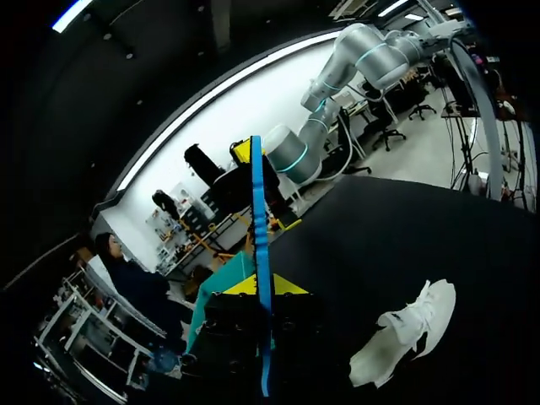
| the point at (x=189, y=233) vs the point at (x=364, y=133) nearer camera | the point at (x=189, y=233) |
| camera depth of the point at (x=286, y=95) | 296 cm |
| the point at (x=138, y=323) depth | 173 cm |
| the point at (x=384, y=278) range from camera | 36 cm |
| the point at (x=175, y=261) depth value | 289 cm |
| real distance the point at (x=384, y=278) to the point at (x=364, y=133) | 377 cm |
